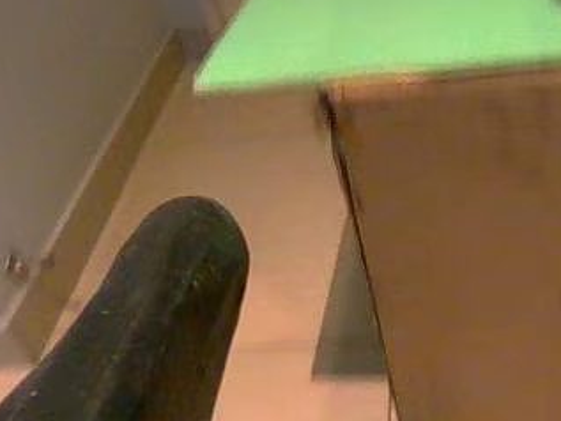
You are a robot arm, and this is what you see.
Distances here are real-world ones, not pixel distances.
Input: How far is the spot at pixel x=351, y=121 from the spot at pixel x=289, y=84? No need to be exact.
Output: Approximately 5 cm
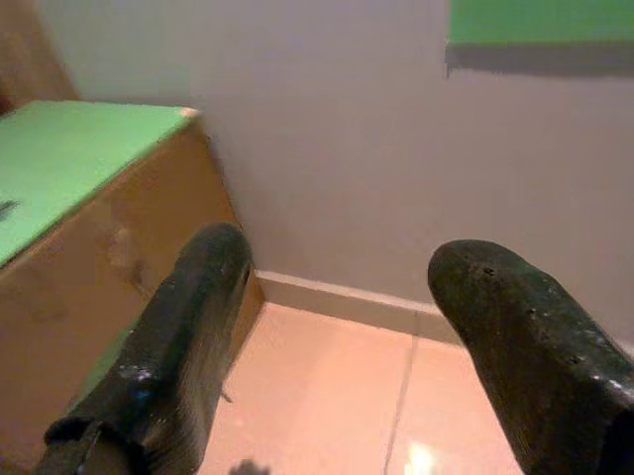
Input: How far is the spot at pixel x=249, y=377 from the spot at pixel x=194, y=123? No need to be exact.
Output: Approximately 52 cm
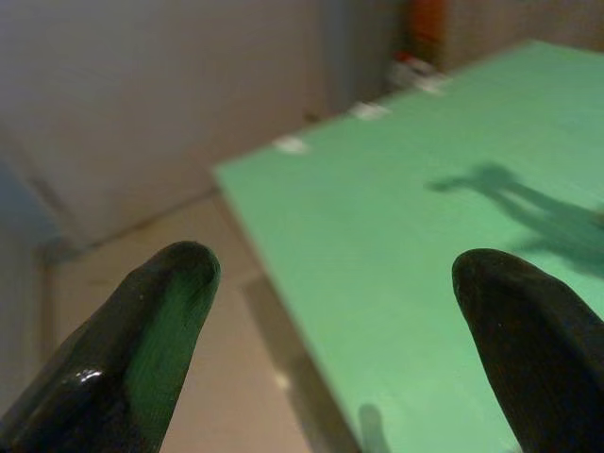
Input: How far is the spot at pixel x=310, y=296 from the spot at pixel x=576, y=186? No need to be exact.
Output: Approximately 28 cm
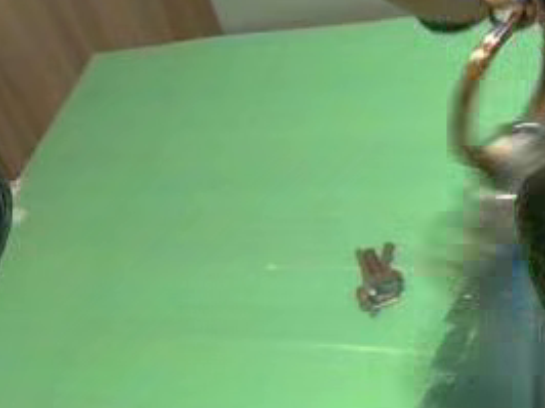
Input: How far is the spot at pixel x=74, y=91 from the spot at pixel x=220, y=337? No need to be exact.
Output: Approximately 38 cm
